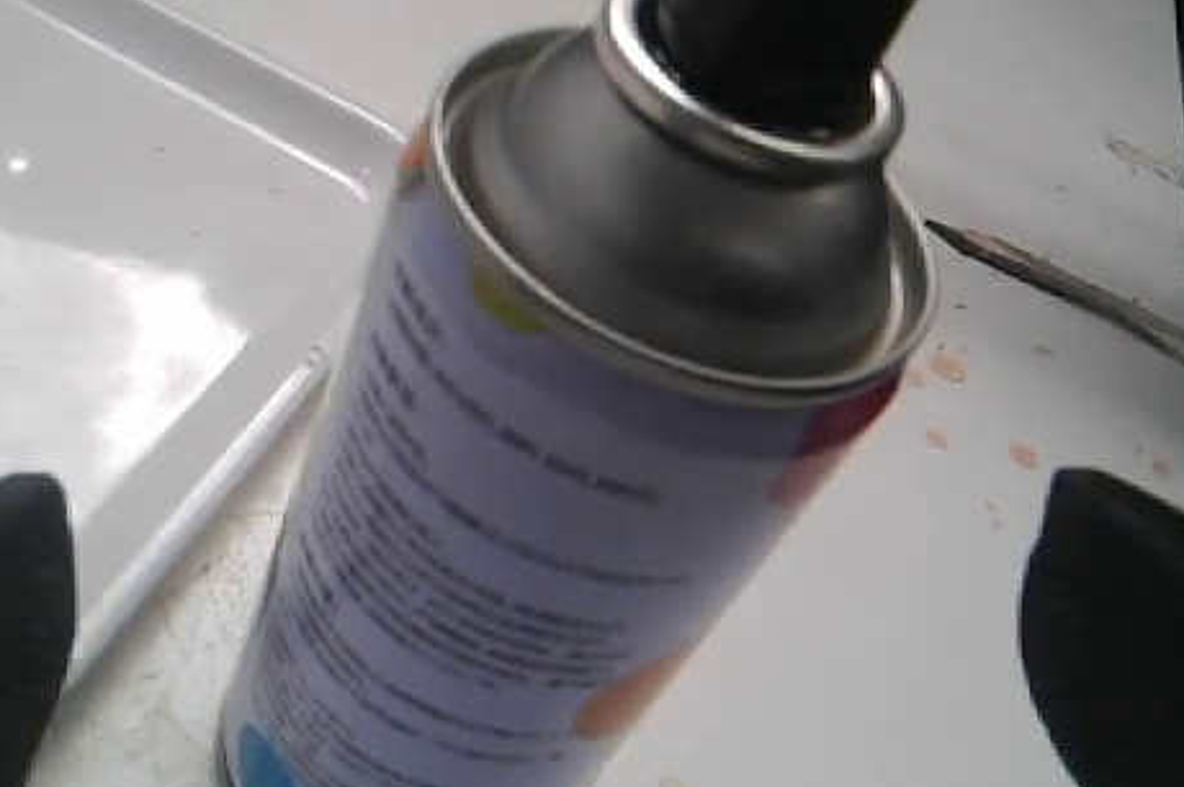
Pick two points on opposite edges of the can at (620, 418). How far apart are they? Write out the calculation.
Real span ≈ 5.1 cm
Opposite edges: (365, 291), (800, 508)
Span in pixels = √((800 − 365)² + (508 − 291)²) = 486 px
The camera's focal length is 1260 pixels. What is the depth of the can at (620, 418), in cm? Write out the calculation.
Depth = focal length × real span ÷ span in pixels = 1260 × 5.1 ÷ 486 = 13.2 cm
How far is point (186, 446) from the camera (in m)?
0.24
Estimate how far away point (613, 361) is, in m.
0.11
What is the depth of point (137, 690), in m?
0.21
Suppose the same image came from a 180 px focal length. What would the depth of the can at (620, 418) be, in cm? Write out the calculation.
Depth = focal length × real span ÷ span in pixels = 180 × 5.1 ÷ 486 = 1.9 cm
